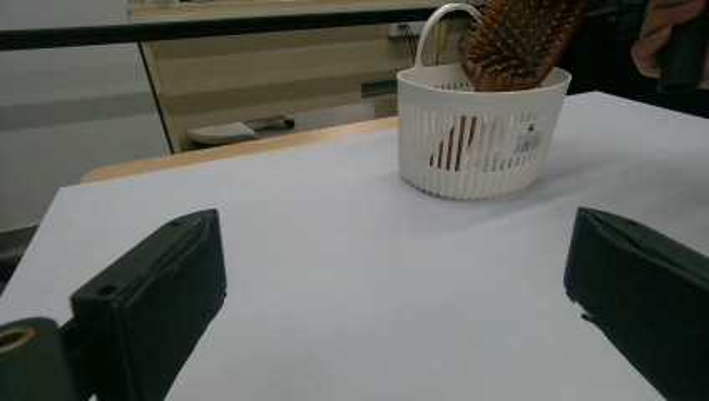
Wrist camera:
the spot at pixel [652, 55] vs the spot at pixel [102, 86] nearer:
The spot at pixel [652, 55].
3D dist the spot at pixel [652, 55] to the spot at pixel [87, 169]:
148.3cm.
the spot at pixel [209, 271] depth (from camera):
8.2cm.
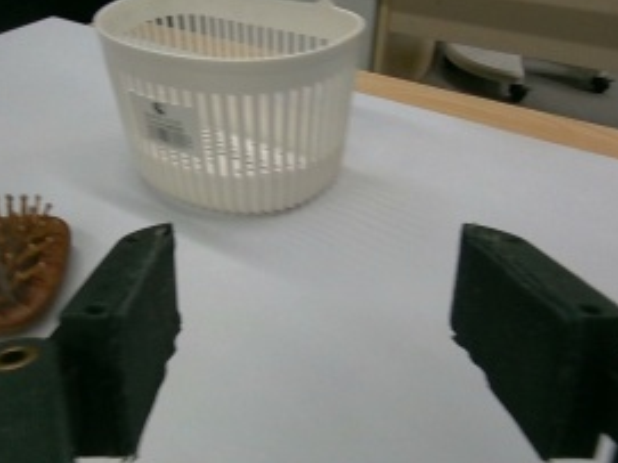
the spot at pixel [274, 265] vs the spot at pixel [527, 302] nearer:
The spot at pixel [527, 302].
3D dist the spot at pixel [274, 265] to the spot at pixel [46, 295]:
11.6cm.
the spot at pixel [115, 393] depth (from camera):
7.1cm.
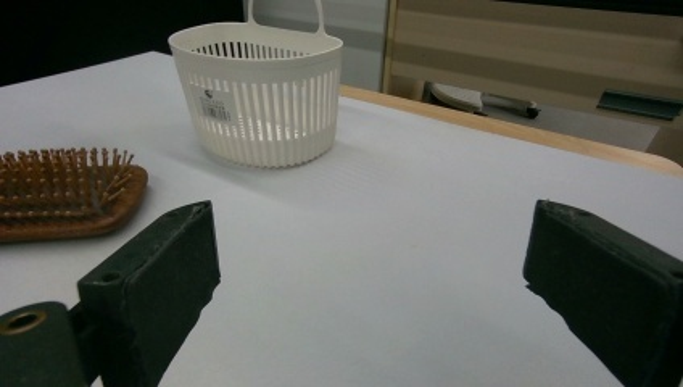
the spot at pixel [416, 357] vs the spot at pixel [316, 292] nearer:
The spot at pixel [416, 357].
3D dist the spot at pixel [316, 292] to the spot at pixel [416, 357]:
6.8cm.
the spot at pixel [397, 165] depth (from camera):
33.8cm.
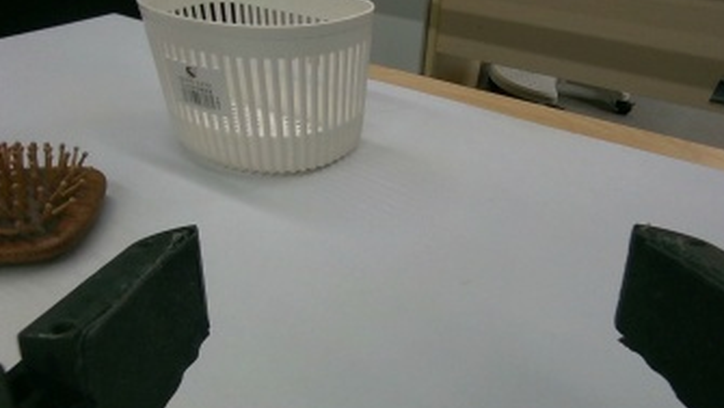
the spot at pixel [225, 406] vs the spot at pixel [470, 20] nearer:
The spot at pixel [225, 406].
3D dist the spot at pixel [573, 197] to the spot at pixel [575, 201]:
0.4cm.
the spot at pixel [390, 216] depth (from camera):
29.1cm.
